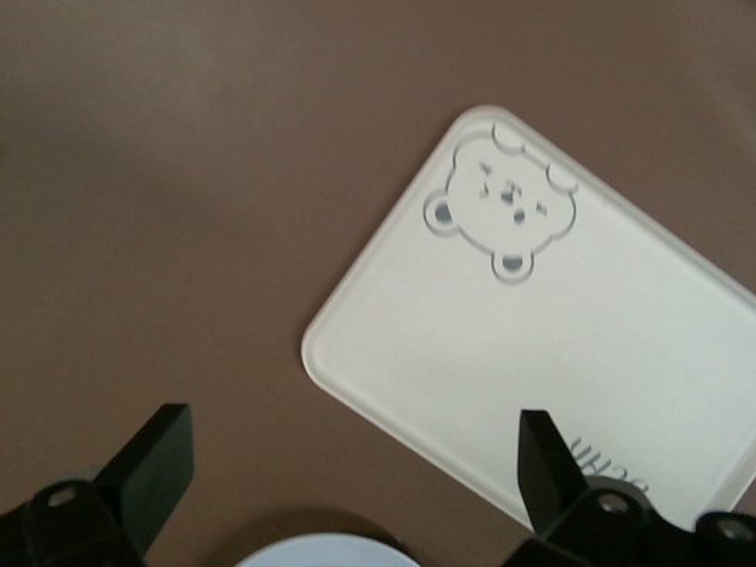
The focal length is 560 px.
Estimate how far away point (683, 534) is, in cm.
10.3
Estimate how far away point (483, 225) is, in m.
0.459
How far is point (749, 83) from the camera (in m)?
0.468
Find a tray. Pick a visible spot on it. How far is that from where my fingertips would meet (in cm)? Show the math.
Where the fingertips would meet: at (356, 439), depth ≈ 16.4 cm
Tray: at (511, 288), depth ≈ 46.1 cm
Forward = object depth - fingertip depth = 46.1 - 16.4 = 29.7 cm
Right of the fingertips ≈ 11.0 cm
Down from the fingertips ≈ -1.3 cm
Total distance = sqrt(forward^2 + right^2 + down^2) = sqrt(29.7^2 + 11.0^2 + (-1.3)^2) = 31.7 cm
